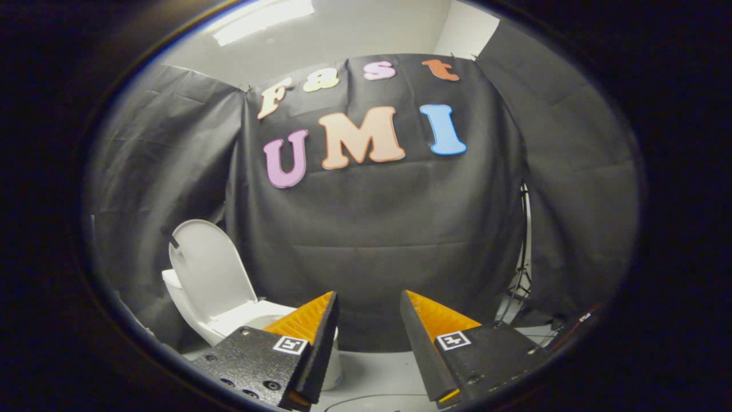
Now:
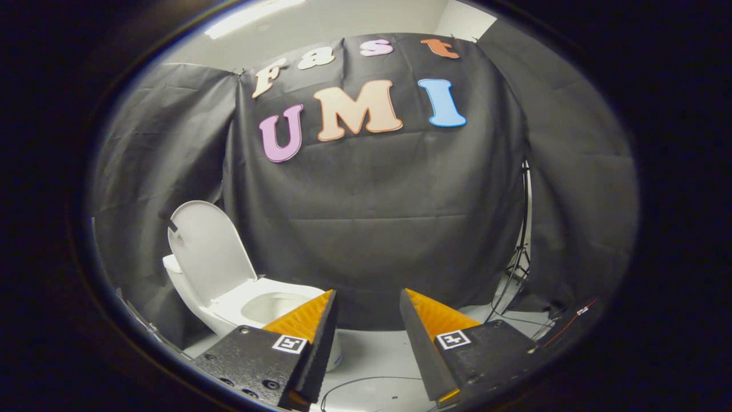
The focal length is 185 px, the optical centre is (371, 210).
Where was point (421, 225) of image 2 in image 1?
[423, 253]
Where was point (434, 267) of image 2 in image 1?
[436, 293]
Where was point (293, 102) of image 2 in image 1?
[298, 127]
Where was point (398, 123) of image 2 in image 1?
[401, 152]
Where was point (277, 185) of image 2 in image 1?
[279, 211]
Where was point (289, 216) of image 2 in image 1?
[291, 241]
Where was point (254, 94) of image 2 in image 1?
[259, 114]
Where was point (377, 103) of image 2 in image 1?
[380, 131]
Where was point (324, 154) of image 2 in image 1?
[328, 182]
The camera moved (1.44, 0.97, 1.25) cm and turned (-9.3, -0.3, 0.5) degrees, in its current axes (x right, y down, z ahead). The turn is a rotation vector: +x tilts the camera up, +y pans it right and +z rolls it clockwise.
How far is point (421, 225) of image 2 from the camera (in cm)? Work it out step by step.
Match in image 1: (423, 253)
Lens distortion: too large to triangulate
Estimated depth ≈ 72.5 cm
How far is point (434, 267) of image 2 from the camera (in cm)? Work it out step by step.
Match in image 1: (436, 293)
Lens distortion: too large to triangulate
Estimated depth ≈ 74.6 cm
